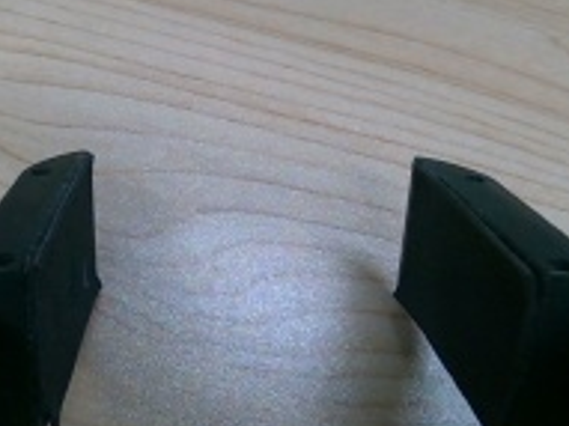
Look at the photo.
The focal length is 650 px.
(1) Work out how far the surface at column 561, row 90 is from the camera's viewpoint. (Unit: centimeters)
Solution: Roughly 14.6 cm.
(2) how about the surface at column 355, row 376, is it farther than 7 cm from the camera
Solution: yep
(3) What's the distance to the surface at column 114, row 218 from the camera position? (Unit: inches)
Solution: I'd say 4.5 in.
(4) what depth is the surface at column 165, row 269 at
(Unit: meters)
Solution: 0.111 m, roughly.
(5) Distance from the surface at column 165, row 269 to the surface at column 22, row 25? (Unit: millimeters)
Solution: That's roughly 63 mm.
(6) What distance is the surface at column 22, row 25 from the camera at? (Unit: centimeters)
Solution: The depth is 12.9 cm.
